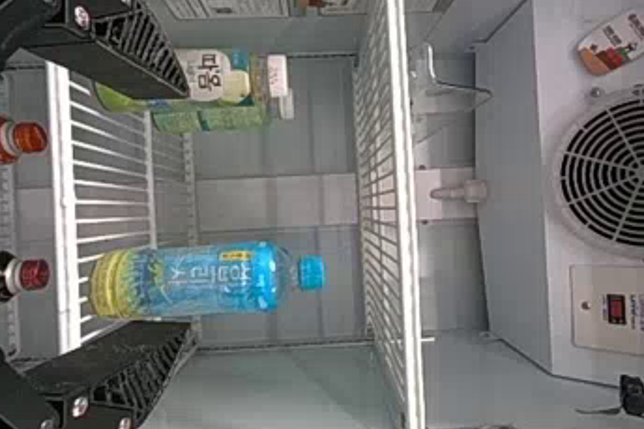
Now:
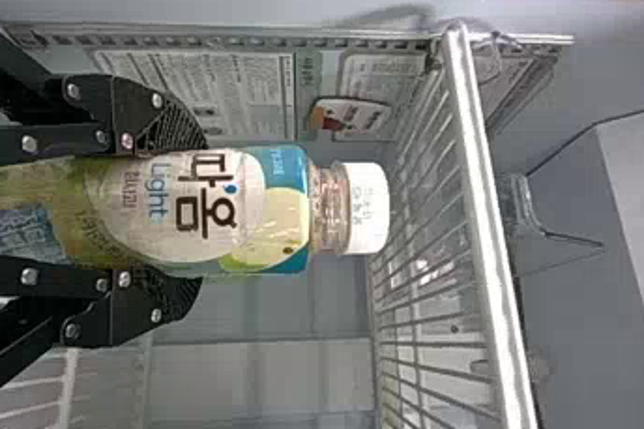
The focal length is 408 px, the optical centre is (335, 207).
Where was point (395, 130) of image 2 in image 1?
[368, 5]
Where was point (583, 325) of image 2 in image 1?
[507, 157]
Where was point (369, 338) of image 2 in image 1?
[355, 172]
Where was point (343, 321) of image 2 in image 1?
[335, 160]
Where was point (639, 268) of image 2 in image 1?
[541, 112]
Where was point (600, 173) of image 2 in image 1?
[529, 38]
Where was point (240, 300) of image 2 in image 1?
[257, 147]
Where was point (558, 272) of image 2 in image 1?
[498, 120]
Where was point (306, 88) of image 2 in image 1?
out of view
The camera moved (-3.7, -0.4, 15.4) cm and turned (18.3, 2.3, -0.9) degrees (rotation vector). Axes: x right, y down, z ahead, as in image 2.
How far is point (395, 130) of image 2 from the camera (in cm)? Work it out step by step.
In image 1: (368, 5)
Lens distortion: small
Without the rotation = (368, 5) rotated by (-18.3, -2.3, 0.9) degrees = (351, 150)
Disparity in x = 351 − 395 = -44 px
Pixels from centre = 351 − 335 = 16 px
Depth = (focal length × move right − pixels from centre × move ahead) ÷ disparity = (408 × (-3.7) − 16 × 15.4) ÷ (-44) = (-1509.6 − 246.4) ÷ (-44) = -1756 ÷ (-44) = 39.9 cm
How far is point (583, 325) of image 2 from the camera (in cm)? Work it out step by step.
In image 1: (507, 157)
Lens distortion: small
Without the rotation = (507, 157) rotated by (-18.3, -2.3, 0.9) degrees = (490, 291)
Disparity in x = 490 − 583 = -93 px
Pixels from centre = 490 − 335 = 155 px
Depth = (focal length × move right − pixels from centre × move ahead) ÷ disparity = (408 × (-3.7) − 155 × 15.4) ÷ (-93) = (-1509.6 − 2387) ÷ (-93) = -3896.6 ÷ (-93) = 41.9 cm
